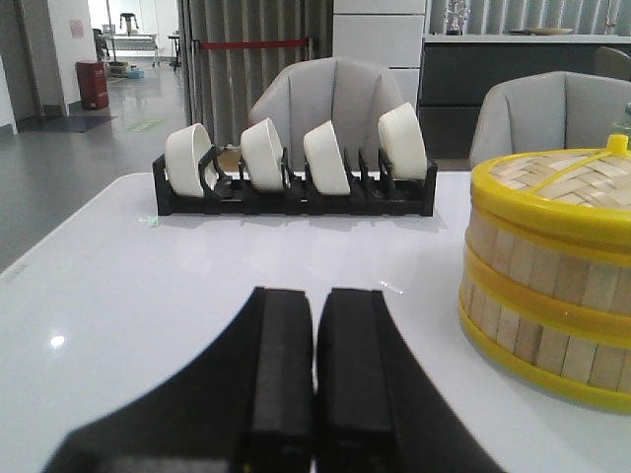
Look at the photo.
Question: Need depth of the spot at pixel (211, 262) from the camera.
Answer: The spot at pixel (211, 262) sits about 57.2 centimeters away.

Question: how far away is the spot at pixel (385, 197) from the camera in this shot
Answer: Estimated at 72.7 centimeters.

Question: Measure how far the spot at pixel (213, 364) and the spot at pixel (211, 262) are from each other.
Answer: Estimated: 50.2 centimeters.

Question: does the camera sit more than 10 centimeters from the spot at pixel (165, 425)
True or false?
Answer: False

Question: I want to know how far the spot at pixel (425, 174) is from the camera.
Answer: 70.1 centimeters.

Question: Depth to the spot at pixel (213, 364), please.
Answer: It's about 8.3 centimeters away.

